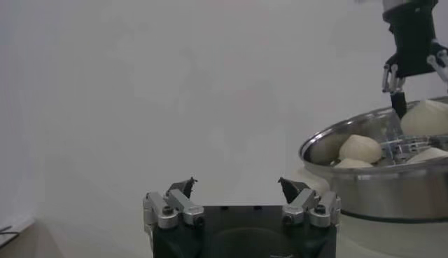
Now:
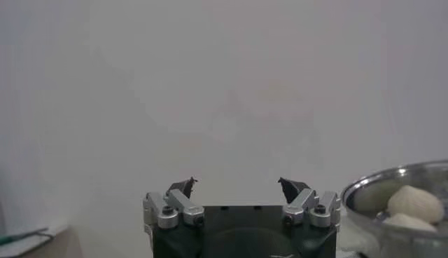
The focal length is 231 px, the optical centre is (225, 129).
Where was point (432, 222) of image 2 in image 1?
[372, 162]
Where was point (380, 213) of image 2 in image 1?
[333, 162]
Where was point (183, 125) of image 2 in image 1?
[143, 102]
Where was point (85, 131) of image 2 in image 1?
[35, 120]
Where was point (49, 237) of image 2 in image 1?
[14, 234]
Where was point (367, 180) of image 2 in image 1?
[320, 135]
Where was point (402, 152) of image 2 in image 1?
[350, 107]
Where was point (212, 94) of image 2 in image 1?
[170, 67]
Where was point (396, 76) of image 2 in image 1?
[343, 36]
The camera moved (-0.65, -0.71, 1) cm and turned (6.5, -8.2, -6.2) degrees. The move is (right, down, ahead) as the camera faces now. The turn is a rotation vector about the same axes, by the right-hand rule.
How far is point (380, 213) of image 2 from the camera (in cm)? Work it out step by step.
In image 1: (333, 162)
Lens distortion: small
Corrected for the turn = (333, 162) rotated by (-6.5, 8.2, 6.2) degrees = (374, 208)
Parallax in x = 374 - 380 = -6 px, too small to triangulate
Depth ≈ 42.2 cm
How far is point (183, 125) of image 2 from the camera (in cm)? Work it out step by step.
In image 1: (143, 102)
Lens distortion: small
Corrected for the turn = (143, 102) rotated by (-6.5, 8.2, 6.2) degrees = (181, 122)
Parallax in y = 122 - 125 = -3 px, too small to triangulate
Depth ≈ 62.6 cm
